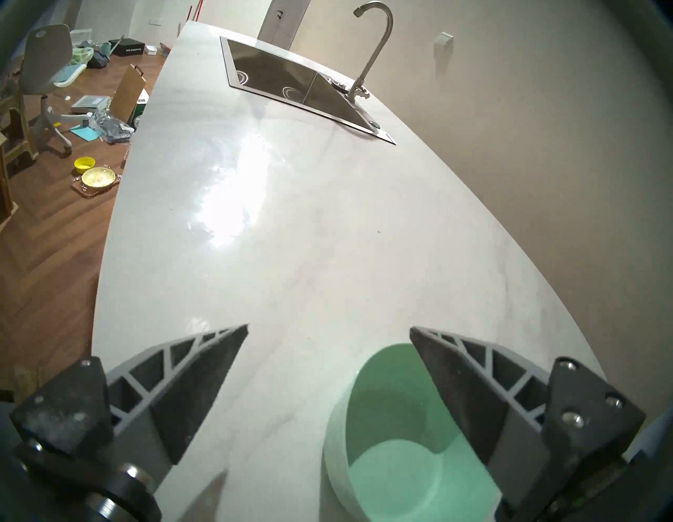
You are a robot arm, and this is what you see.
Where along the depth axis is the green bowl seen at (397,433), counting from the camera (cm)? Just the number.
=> 16.6
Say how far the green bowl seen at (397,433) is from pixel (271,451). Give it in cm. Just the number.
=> 8.9
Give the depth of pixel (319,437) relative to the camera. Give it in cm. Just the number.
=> 14.7
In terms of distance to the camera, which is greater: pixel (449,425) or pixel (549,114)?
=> pixel (549,114)
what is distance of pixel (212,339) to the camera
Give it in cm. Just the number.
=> 8.8
